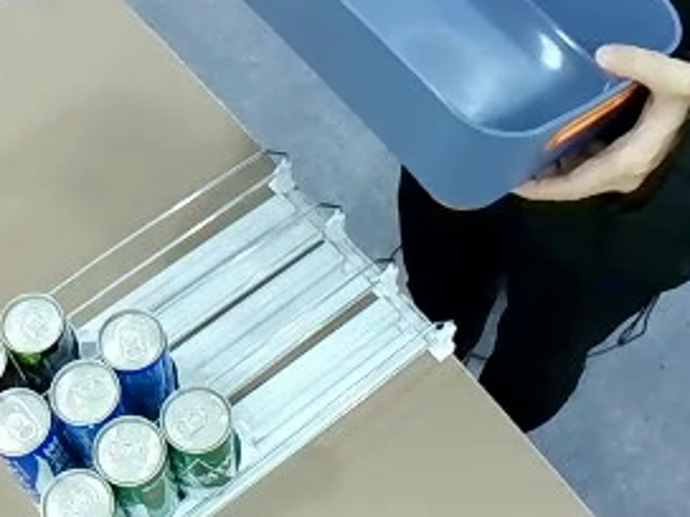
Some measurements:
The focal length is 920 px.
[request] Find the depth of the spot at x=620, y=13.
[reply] Somewhere near 604 mm.
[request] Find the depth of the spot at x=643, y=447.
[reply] Somewhere near 1760 mm.
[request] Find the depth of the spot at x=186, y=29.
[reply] Somewhere near 2165 mm.
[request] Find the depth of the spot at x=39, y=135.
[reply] Somewhere near 913 mm.
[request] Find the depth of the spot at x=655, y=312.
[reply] Somewhere near 1912 mm.
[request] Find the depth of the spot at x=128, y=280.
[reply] Somewhere near 836 mm.
